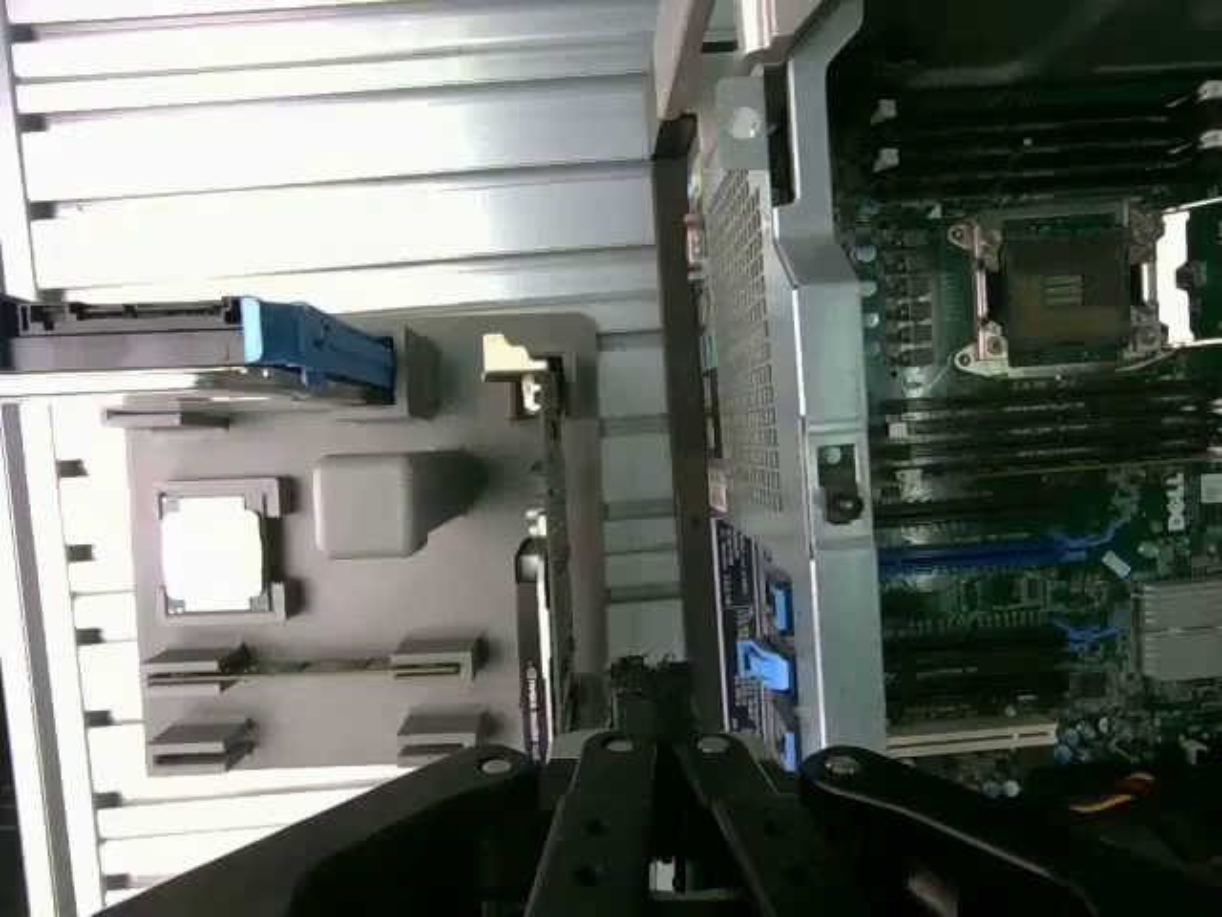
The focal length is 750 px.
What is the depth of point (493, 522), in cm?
34.3
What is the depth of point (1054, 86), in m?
0.324
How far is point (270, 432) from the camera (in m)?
0.339
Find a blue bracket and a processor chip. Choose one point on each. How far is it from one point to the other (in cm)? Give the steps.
Blue bracket: at (294, 335), depth: about 19.5 cm
Processor chip: at (1066, 281), depth: about 32.8 cm
Difference across the image: about 28.7 cm
Depth difference = 32.8 - 19.5 = 13.3 cm
Distance = sqrt(difference across the image^2 + depth difference^2) = sqrt(28.7^2 + 13.3^2) = 31.6 cm
